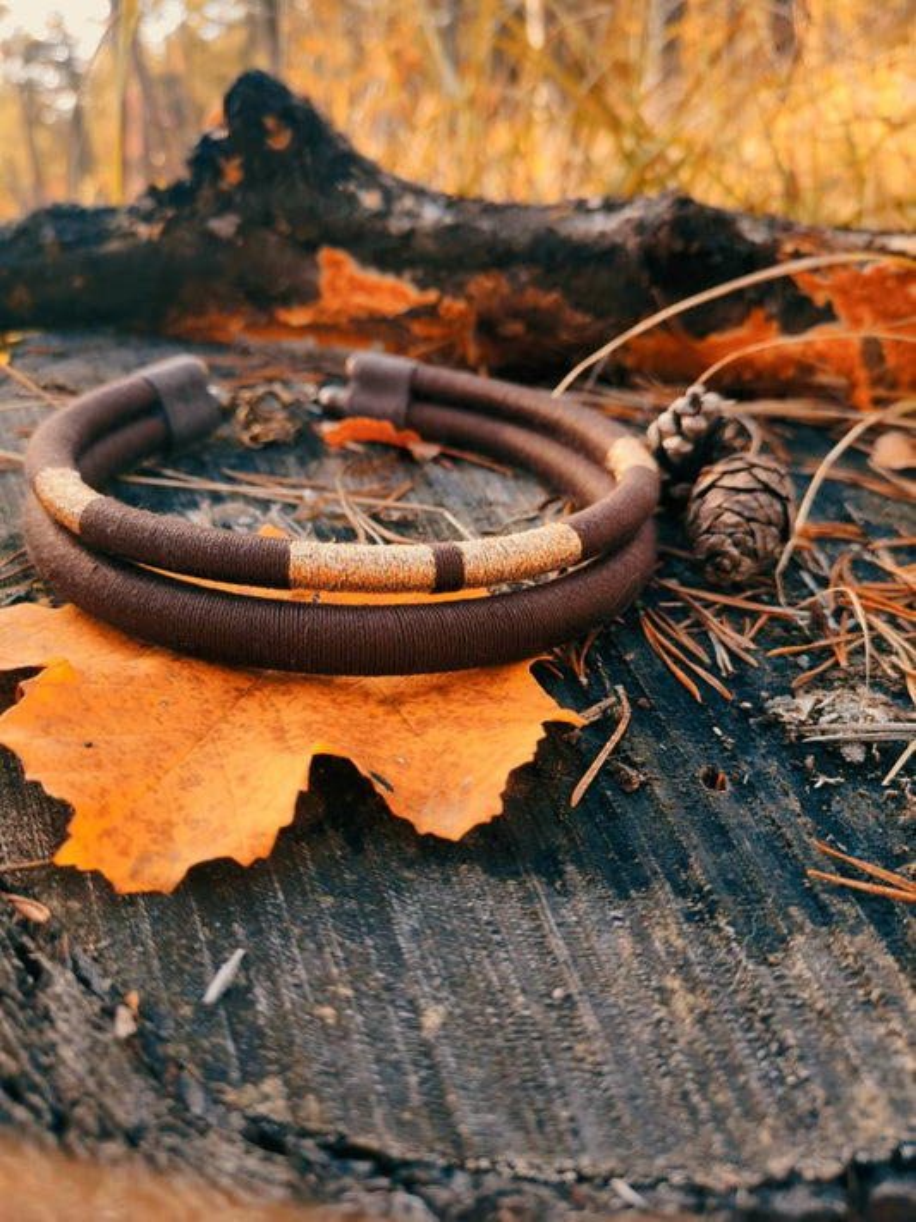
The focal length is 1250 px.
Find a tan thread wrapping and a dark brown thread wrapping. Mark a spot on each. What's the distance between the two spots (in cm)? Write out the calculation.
Tan thread wrapping: pixel (361, 566), depth ~ 23.7 cm
Dark brown thread wrapping: pixel (334, 624), depth ~ 23.4 cm
Gap across the image ~ 1.2 cm
Depth gap = 23.7 - 23.4 = 0.3 cm
Distance = sqrt(gap across the image**2 + depth gap**2) = sqrt(1.2**2 + 0.3**2) = 1.2 cm
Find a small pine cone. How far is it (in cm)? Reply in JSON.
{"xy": [739, 516], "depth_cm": 27.8}
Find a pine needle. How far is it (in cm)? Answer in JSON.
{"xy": [604, 750], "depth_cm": 23.4}
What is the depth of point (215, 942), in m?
0.199
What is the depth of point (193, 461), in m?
0.322
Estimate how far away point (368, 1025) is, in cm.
19.0
